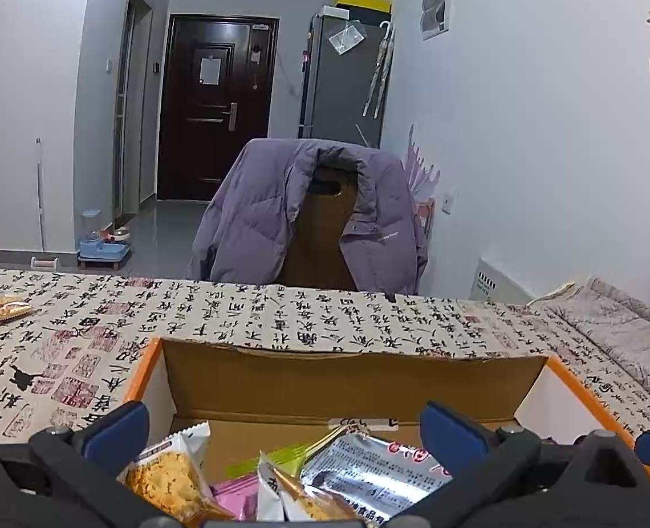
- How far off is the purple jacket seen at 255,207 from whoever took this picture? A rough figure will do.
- Approximately 108 cm
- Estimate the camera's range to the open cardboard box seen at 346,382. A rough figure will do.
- Approximately 31 cm
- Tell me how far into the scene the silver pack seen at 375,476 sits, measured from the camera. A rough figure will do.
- Approximately 22 cm
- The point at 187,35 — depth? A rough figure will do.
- Approximately 393 cm
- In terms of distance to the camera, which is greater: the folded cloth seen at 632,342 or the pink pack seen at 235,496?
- The folded cloth
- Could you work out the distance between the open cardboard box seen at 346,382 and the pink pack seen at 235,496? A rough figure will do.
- Approximately 14 cm
